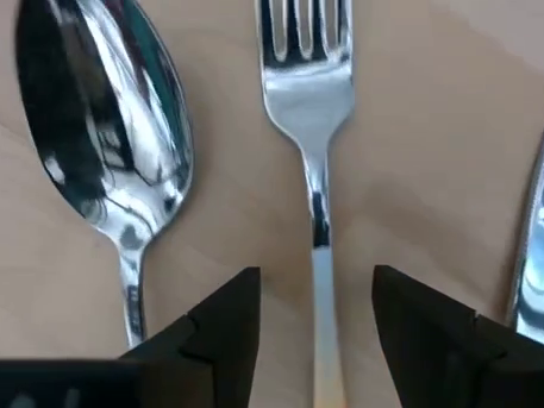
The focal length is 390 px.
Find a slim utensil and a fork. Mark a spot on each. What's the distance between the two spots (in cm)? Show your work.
Slim utensil: at (100, 87), depth ≈ 9.4 cm
Fork: at (306, 74), depth ≈ 10.5 cm
Difference in the image plane ≈ 5.2 cm
Depth difference = 10.5 - 9.4 = 1.1 cm
Distance = √(difference in the image plane² + depth difference²) = √(5.2² + 1.1²) = 5.3 cm
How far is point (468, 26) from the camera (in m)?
0.105
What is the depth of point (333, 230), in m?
0.109
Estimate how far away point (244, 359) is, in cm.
8.0
